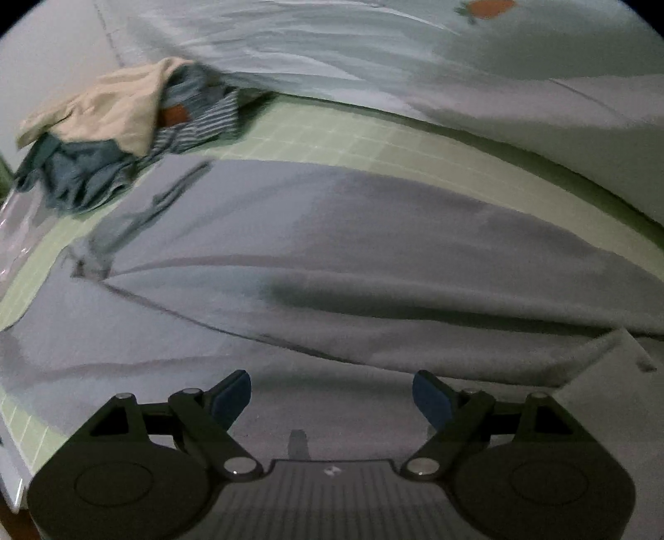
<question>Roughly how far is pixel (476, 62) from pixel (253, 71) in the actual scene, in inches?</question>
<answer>Approximately 13.2 inches.</answer>
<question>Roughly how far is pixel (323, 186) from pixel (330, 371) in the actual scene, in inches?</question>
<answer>Approximately 7.8 inches.</answer>
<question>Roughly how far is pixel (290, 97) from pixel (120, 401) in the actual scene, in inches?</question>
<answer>Approximately 20.5 inches.</answer>
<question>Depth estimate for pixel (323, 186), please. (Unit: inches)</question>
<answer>Somewhere near 12.1 inches.</answer>
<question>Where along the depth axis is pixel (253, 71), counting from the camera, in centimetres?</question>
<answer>Roughly 38.1 centimetres.</answer>
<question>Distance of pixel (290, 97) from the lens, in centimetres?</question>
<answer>It's 43.4 centimetres away.</answer>
